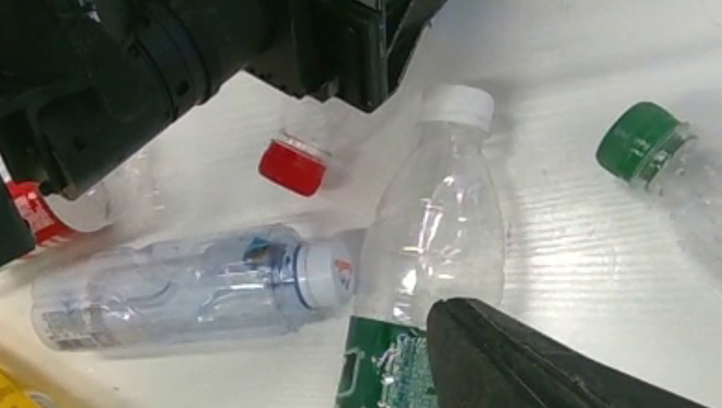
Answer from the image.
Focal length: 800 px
1. Work out how far the point at [468, 407] is from the camera's viewpoint. No need to be exact.
13 centimetres
2. Along the viewing direction, how far away is the point at [676, 338]? No need to be exact.
36 centimetres
3. What depth does the camera see the point at [67, 65] at? No need to be exact.
23 centimetres
